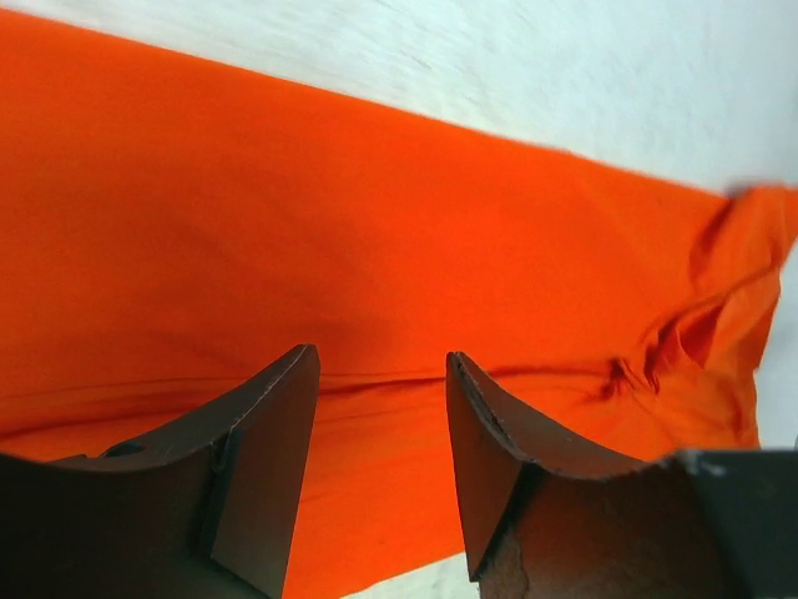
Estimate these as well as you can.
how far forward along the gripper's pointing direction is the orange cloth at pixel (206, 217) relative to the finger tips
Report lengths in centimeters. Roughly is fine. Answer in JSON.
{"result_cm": 4}

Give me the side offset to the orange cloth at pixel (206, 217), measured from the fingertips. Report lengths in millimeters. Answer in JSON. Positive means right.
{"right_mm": -59}

